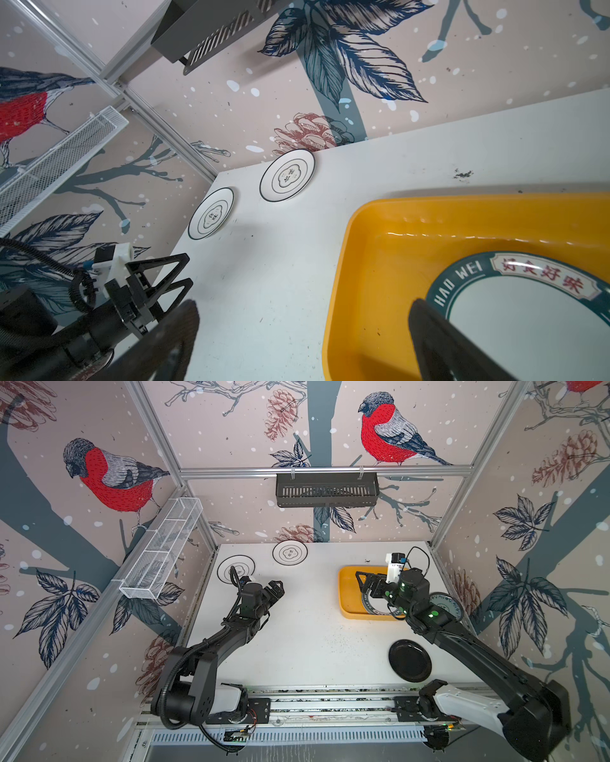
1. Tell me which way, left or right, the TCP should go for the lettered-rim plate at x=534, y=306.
right
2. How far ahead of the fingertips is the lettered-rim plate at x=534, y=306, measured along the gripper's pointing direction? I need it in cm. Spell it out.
eight centimetres
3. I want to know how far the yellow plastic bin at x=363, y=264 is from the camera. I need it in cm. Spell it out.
thirty-five centimetres
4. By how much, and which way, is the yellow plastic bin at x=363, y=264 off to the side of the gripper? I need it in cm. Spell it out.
right by ten centimetres
